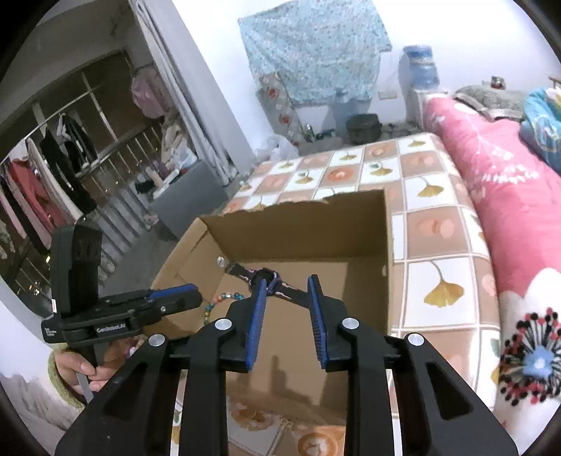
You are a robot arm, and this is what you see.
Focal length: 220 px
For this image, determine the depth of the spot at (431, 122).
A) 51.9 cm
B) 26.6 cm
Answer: A
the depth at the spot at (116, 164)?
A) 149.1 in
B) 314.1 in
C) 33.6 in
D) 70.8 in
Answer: D
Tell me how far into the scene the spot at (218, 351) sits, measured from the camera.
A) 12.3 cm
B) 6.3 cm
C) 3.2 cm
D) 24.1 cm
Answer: B
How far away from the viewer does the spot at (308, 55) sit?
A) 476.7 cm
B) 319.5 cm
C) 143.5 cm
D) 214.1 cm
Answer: C
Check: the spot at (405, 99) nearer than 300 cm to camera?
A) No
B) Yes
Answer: B
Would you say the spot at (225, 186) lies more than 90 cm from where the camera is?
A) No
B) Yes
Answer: B
